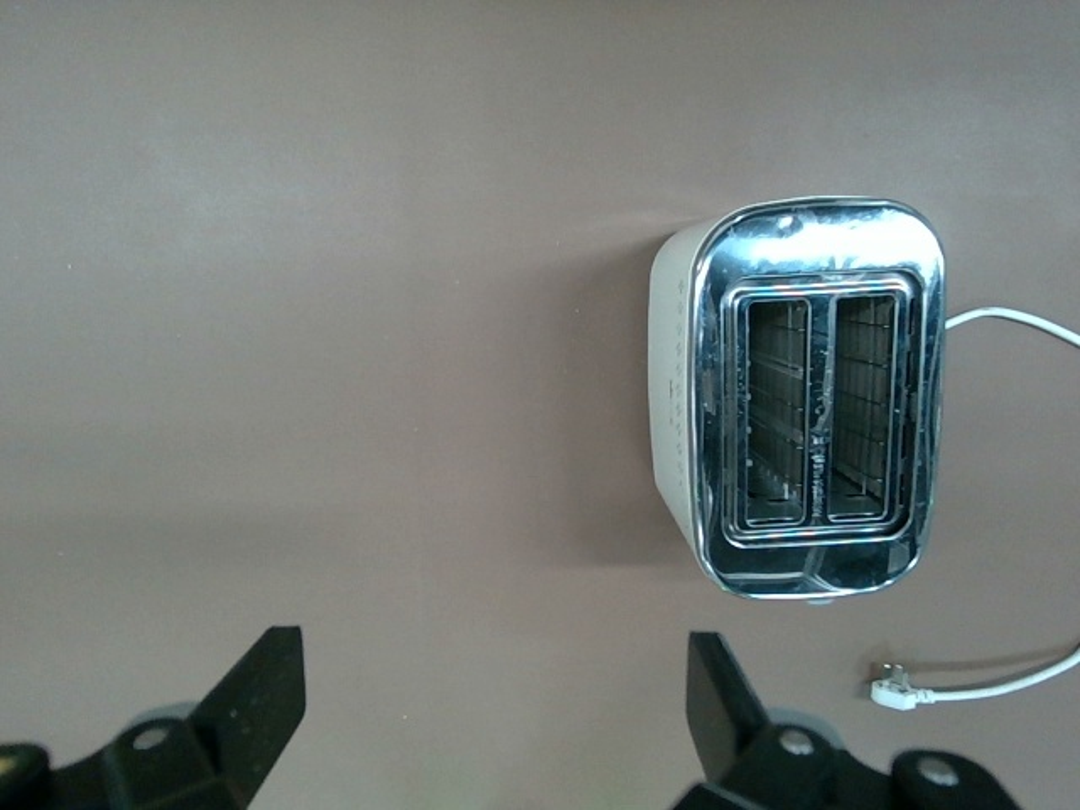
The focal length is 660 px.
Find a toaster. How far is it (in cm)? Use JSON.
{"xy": [797, 311], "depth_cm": 40.1}
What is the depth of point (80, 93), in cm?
52.2
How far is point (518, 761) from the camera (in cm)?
63.9
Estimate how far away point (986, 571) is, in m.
0.609
